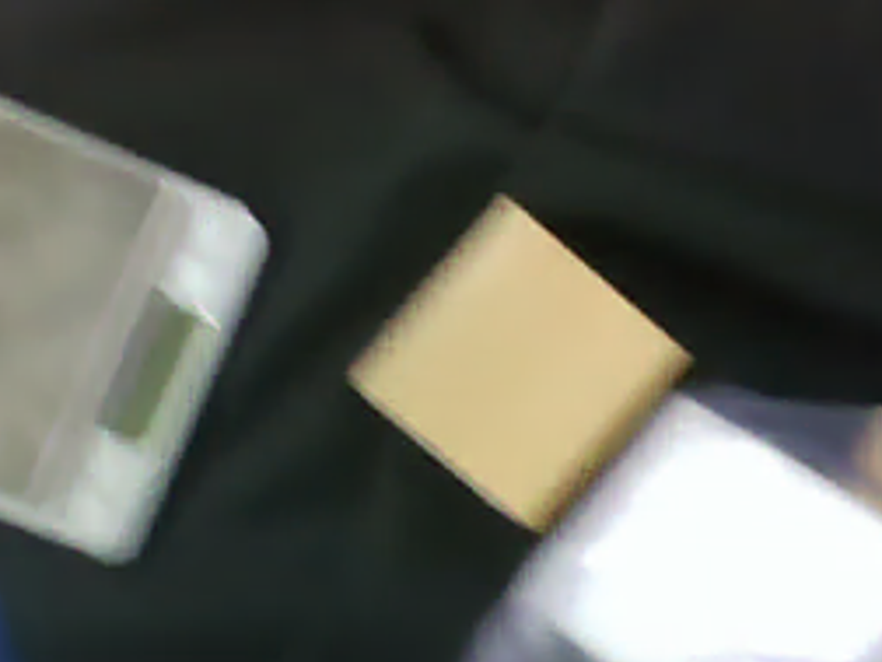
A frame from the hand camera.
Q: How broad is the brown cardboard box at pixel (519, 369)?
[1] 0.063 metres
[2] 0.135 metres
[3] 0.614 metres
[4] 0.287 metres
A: 1
